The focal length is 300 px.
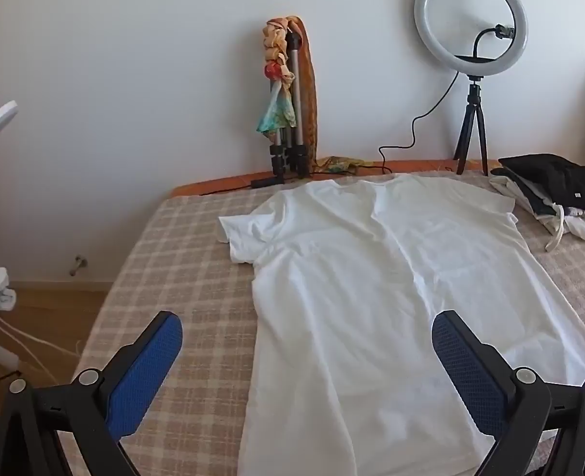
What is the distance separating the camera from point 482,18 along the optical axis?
43.3 cm

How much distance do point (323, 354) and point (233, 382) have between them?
9.5cm

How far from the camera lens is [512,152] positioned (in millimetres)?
634

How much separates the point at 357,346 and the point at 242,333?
12.6 cm

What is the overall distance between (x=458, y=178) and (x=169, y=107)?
65.3 cm

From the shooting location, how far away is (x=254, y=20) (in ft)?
1.56

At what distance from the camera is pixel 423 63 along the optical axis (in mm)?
522

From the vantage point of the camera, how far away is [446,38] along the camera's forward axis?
0.48 m

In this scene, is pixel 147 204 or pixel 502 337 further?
pixel 147 204

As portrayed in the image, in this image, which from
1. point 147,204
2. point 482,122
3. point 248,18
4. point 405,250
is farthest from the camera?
point 147,204

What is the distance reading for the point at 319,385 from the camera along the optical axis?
23.5cm

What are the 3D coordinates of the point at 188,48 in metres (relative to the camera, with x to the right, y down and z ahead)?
(-0.224, -0.392, 0.502)

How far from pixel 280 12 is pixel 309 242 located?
45.8 cm

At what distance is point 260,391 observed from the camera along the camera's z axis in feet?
0.82

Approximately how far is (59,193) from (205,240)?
61.3 centimetres

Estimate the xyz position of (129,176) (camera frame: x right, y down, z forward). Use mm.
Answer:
(-420, -153, 668)

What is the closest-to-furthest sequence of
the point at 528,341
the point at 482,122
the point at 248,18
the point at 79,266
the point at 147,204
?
the point at 528,341, the point at 248,18, the point at 482,122, the point at 147,204, the point at 79,266

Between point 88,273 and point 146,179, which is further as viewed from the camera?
point 88,273

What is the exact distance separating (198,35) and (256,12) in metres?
0.13

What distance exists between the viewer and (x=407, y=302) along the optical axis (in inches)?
12.44

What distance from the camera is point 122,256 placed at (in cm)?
82.4

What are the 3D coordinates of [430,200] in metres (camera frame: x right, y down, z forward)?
(0.251, -0.068, 0.498)

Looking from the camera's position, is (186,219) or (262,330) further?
(186,219)
